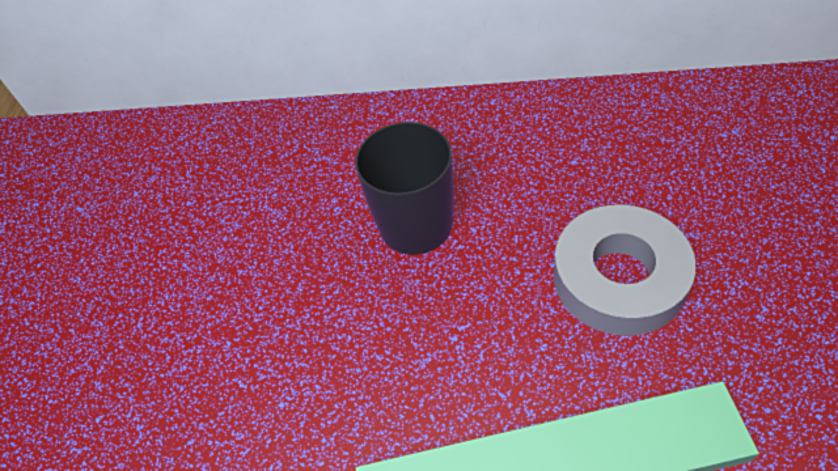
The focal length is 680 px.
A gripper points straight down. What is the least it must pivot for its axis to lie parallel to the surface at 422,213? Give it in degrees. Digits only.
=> 2
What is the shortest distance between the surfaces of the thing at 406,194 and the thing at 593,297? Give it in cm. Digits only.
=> 6.1
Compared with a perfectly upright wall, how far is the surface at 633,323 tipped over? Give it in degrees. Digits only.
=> 1
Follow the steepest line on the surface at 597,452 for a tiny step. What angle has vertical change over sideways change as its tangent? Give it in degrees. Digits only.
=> 0
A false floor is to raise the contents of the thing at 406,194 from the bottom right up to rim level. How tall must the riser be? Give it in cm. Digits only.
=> 5.8
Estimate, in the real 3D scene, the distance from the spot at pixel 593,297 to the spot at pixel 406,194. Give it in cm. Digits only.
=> 10.8
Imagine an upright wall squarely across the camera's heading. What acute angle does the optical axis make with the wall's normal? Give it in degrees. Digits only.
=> 54
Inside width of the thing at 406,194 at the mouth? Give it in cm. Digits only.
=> 4.9
